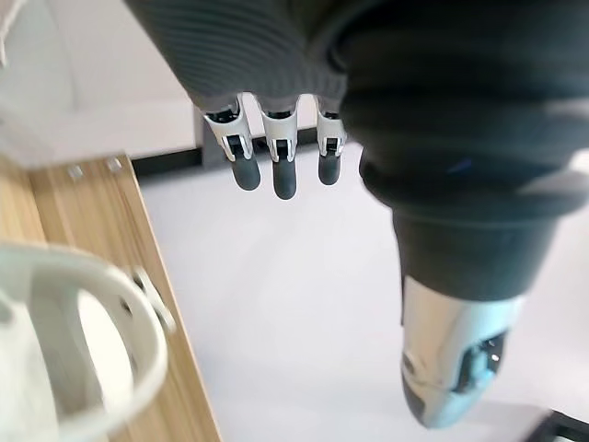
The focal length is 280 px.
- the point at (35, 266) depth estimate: 12 cm
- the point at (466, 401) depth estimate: 7 cm
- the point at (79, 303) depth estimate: 13 cm
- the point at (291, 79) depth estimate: 7 cm
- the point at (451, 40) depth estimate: 4 cm
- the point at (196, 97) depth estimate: 8 cm
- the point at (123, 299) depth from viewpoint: 15 cm
